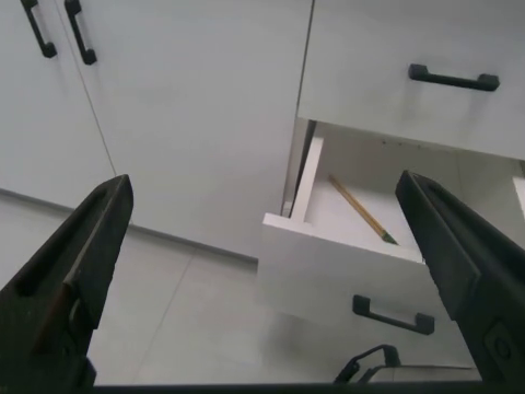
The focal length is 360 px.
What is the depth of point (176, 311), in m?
0.93
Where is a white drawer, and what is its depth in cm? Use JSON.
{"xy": [327, 262], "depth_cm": 45.1}
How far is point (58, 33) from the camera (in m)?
0.60
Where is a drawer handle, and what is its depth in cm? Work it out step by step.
Position in the image: (486, 83)
Edges: (408, 71), (499, 84)
Size in the image = sqrt((499 - 408)^2 + (84 - 71)^2) = 92 px
Real size: about 10.6 cm
Distance from the camera = focal length * real size / size in the image = 360 * 10.6 / 92 = 41.5 cm
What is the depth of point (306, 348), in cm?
87.1
